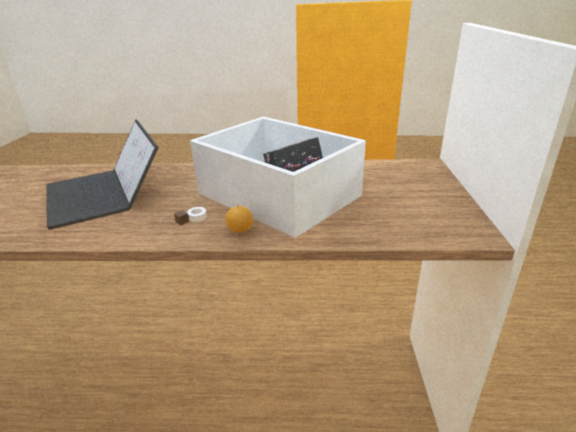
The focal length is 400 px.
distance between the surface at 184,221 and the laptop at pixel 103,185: 0.4 m
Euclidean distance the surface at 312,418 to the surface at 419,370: 0.5 m
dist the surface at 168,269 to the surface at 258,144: 1.3 m
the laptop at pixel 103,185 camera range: 1.3 m
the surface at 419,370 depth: 1.7 m
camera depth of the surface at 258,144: 1.4 m
